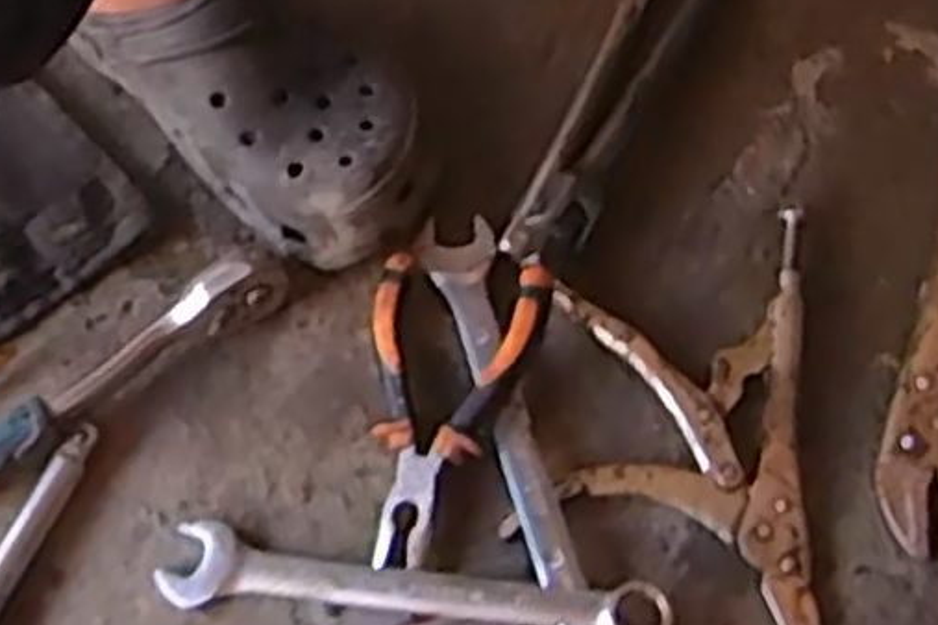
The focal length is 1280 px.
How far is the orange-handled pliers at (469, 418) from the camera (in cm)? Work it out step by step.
Edge pixels: (408, 253), (404, 568)
Actual size parallel to the image plane ~ 13.3 cm
Size in pixels = sqrt((408 - 404)**2 + (568 - 253)**2) = 315 px
Depth = focal length * actual size / size in pixels = 1280 * 13.3 / 315 = 54.0 cm
